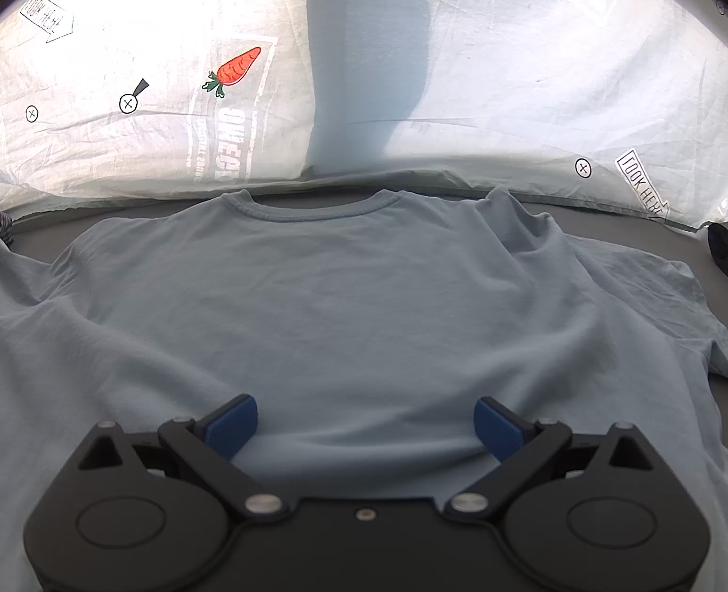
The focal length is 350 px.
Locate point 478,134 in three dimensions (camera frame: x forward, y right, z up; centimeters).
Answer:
(37.5, 13.7, 19.5)

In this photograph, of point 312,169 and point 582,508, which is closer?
point 582,508

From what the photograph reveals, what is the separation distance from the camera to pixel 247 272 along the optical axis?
0.818 feet

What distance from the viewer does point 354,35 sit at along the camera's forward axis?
27.6 centimetres

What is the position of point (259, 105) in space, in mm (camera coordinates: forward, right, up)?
(318, -109, 200)

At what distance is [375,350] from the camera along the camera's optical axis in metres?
0.189

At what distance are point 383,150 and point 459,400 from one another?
310 mm

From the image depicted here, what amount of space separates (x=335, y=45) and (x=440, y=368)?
31.2cm

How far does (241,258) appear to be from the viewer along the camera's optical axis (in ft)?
0.870

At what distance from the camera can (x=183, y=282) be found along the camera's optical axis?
0.238m

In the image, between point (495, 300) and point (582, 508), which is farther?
point (495, 300)

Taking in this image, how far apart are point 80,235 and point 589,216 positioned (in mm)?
633

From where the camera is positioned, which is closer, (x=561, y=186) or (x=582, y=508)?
(x=582, y=508)

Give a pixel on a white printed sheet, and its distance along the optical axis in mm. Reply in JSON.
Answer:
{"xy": [125, 107], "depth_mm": 303}

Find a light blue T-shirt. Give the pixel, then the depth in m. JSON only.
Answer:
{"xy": [351, 309], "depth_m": 0.217}

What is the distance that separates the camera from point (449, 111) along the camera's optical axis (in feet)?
1.113

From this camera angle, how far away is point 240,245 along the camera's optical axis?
0.921ft

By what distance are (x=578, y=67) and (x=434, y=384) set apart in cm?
41.1

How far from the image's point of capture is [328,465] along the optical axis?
124 mm
